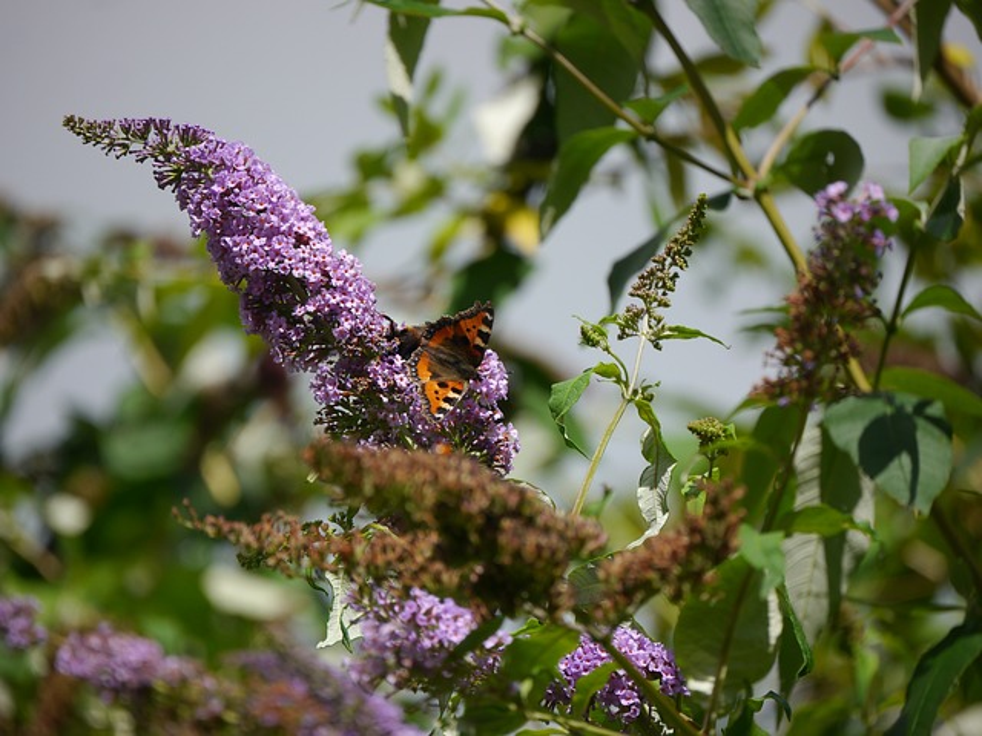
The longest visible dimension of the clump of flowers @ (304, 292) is 0.19 m.
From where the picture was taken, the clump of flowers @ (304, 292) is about 0.66 m away.
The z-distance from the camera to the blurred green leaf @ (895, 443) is 0.64 m.
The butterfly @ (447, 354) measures 0.04 m across.
